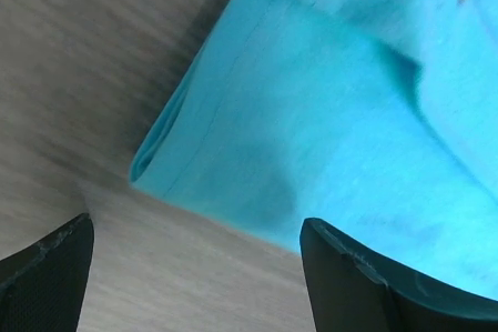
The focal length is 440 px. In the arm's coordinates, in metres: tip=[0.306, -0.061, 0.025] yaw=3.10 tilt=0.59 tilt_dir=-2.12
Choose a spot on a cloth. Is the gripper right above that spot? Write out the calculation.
Cloth: pixel (311, 110)
Spot straight below the gripper: (188, 211)
Offset right in the image ≈ 0.047 m
Offset up in the image ≈ 0.035 m
Image right, in the arm's axes = (cos(yaw), sin(yaw)) = (cos(3.10), sin(3.10)) = (-0.999, 0.042)
Image up, in the arm's axes = (-sin(yaw), cos(yaw)) = (-0.042, -0.999)
Move = offset right · image right + offset up · image up = 0.047 · (-0.999, 0.042) + 0.035 · (-0.042, -0.999) = (-0.048, -0.033) m
Goal = tip + move = (0.306, -0.061) + (-0.048, -0.033) = (0.258, -0.094) m
Distance to move = √((-0.048)² + (-0.033)²) = 0.058 m
Lined up (within 0.02 m)? 0.058 ≥ 0.02, so no
